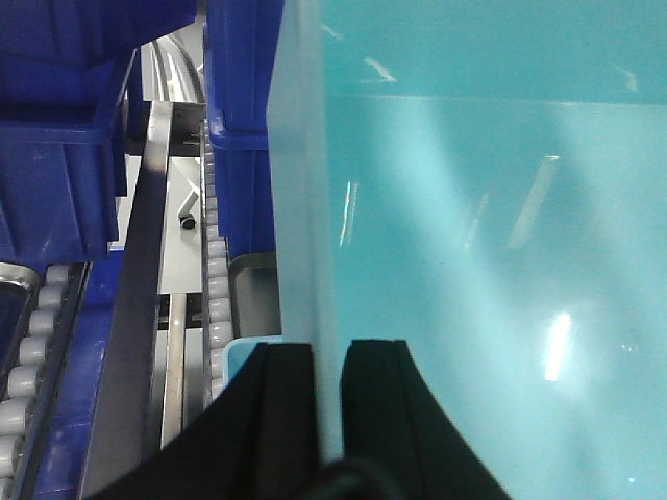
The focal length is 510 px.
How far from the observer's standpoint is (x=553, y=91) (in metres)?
0.238

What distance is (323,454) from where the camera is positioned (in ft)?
0.249

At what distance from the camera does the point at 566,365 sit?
0.214 metres

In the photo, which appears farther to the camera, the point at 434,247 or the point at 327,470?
the point at 434,247

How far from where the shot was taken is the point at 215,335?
0.523 m

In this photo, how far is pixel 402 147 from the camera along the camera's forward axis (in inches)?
9.16

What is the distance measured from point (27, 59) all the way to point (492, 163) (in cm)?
49.1

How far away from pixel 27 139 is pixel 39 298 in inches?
7.16

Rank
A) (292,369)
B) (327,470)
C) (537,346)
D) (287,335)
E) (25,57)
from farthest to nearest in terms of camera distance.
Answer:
1. (25,57)
2. (537,346)
3. (287,335)
4. (292,369)
5. (327,470)

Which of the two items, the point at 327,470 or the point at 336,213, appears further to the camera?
the point at 336,213

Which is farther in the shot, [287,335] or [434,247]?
[434,247]

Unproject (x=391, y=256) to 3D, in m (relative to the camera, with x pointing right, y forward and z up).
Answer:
(0.030, 0.224, -0.013)

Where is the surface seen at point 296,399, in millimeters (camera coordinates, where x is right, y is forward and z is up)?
(-4, 89, -30)

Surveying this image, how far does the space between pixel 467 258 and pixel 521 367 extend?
4.9 centimetres

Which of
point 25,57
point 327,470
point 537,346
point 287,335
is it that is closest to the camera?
point 327,470

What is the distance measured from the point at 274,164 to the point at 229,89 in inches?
12.57

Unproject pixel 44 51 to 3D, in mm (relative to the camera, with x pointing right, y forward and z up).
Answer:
(-275, 514, 174)

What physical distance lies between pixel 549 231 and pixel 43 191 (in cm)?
49.3

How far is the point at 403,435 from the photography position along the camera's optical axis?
79 millimetres

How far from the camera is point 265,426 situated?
7.9 centimetres

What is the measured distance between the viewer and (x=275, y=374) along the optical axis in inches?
3.84

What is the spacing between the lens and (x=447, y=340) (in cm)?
21.4

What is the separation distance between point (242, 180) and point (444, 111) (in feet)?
1.129
